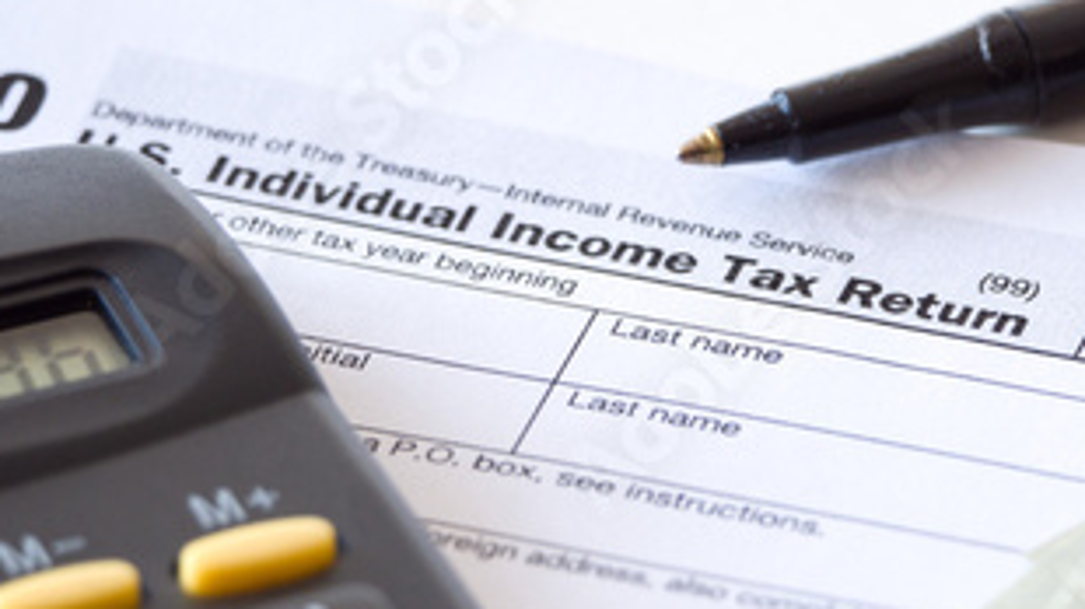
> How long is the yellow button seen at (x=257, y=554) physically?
0.010 m
